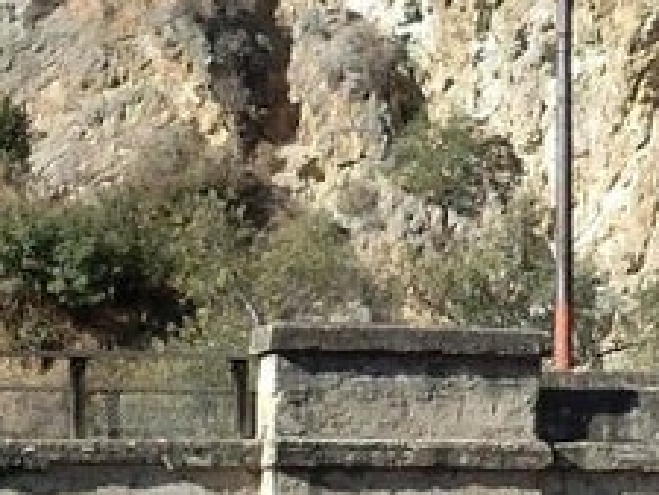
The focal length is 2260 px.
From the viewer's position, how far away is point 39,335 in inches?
1083

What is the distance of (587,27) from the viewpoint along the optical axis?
30.0 metres

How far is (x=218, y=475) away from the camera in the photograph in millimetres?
11849

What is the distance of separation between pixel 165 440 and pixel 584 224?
18.1 meters

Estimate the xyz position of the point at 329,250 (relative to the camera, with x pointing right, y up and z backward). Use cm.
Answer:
(0, -4, -2784)

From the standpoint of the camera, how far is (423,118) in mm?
31135

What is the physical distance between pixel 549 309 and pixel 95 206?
6.60 metres

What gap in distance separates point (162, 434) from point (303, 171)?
1886cm

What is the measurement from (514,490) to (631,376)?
143 inches

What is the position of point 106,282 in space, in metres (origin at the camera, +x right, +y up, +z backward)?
(-2.72, -0.43, -27.90)

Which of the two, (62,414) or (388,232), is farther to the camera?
(388,232)

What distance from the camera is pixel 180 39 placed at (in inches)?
1231

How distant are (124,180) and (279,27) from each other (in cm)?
392

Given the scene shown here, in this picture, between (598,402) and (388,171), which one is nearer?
(598,402)

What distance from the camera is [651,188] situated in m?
28.6

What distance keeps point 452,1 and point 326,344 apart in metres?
20.5

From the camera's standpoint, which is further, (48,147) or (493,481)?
(48,147)

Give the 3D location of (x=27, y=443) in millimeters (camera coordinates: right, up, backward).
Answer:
(-1519, -991, -11516)

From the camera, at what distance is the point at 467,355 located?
38.9ft

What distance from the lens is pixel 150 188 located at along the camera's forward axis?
29.7 m

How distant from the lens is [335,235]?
29396mm
